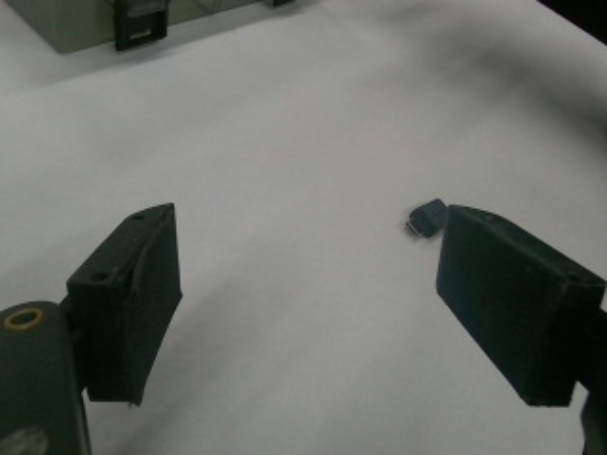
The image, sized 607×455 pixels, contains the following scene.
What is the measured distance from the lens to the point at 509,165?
26.4 cm

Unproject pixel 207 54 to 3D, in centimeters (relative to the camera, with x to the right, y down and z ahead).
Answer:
(-5.1, -9.2, 21.3)

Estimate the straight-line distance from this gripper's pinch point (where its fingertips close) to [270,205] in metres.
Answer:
0.06

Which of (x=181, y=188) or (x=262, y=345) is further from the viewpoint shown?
(x=181, y=188)

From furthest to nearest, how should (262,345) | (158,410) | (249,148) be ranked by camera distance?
(249,148) > (262,345) > (158,410)

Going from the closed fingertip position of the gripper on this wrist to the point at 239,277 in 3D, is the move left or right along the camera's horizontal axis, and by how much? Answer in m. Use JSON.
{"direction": "left", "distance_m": 0.023}

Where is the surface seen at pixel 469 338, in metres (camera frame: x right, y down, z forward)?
(0.067, 0.045, 0.175)

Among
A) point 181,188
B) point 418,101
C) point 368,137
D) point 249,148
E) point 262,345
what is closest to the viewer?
point 262,345

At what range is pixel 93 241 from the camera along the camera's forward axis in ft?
0.44

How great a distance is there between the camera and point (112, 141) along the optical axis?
0.523ft

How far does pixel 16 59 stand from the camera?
0.534ft

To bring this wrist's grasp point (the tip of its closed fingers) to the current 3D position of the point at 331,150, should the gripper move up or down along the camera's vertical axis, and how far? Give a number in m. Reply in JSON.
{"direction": "up", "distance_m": 0.040}

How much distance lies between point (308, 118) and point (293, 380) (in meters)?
0.13

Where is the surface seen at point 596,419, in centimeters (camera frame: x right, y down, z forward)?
(4.5, 3.0, 6.7)

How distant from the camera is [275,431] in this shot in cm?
12.4

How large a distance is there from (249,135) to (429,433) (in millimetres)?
140

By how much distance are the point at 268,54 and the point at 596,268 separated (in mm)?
217

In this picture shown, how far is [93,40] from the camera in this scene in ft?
0.59

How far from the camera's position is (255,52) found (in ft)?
0.76

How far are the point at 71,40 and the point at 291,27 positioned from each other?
0.14m

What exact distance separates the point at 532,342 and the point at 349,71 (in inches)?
8.42

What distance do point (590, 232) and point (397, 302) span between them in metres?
0.16

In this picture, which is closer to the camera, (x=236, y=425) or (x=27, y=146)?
(x=236, y=425)

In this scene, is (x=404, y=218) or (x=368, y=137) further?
(x=368, y=137)

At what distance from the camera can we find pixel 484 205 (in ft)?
0.76

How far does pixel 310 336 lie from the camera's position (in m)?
0.15

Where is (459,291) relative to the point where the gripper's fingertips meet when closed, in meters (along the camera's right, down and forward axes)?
(0.036, 0.013, -0.012)
